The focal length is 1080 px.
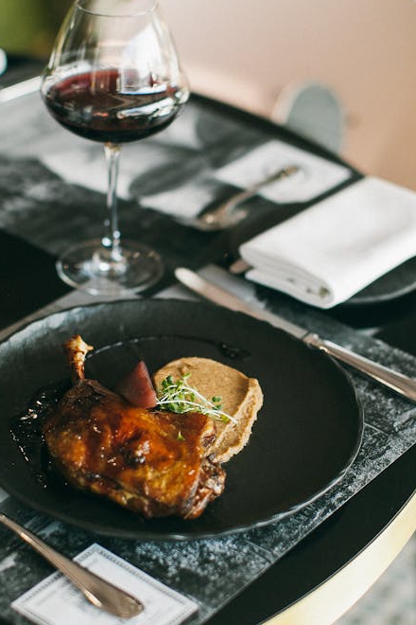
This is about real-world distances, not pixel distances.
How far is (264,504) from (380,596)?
84 centimetres

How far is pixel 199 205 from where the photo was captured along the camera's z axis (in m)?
0.96

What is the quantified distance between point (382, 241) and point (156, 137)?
1.00 feet

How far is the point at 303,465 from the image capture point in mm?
633

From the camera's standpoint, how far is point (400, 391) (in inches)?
28.5

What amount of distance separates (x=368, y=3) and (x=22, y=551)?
102 cm

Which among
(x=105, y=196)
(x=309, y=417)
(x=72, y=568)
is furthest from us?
(x=105, y=196)

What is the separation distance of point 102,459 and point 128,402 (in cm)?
5

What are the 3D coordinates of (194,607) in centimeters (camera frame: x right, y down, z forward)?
(-1, 15, 56)

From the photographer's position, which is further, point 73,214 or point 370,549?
point 73,214

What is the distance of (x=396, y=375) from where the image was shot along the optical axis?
29.0 inches

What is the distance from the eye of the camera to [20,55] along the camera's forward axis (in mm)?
1207

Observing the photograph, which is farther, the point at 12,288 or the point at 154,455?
the point at 12,288

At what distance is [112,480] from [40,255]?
33 centimetres

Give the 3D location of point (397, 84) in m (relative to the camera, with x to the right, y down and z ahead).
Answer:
(0.24, -0.29, 1.37)

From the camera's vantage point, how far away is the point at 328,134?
5.40 ft

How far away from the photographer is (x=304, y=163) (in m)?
1.02

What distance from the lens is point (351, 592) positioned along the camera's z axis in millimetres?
603

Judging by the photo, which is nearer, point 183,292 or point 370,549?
point 370,549

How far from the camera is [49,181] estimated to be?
38.9 inches

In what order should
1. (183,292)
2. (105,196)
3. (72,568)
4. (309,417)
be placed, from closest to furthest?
(72,568) → (309,417) → (183,292) → (105,196)

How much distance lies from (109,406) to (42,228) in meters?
0.33

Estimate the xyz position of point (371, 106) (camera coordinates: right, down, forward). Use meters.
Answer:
(0.21, -0.27, 1.41)
